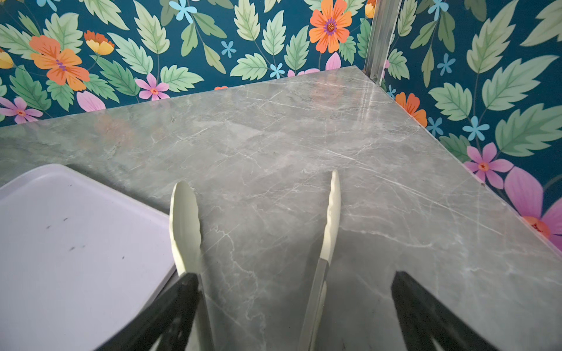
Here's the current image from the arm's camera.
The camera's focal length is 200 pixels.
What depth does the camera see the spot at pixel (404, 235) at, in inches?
7.2 in
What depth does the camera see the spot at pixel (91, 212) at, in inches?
8.6 in
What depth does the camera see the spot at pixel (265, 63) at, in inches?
16.2 in
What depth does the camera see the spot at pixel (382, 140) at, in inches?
10.7 in
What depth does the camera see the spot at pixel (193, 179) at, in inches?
9.7 in
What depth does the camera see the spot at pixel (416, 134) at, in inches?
10.7 in
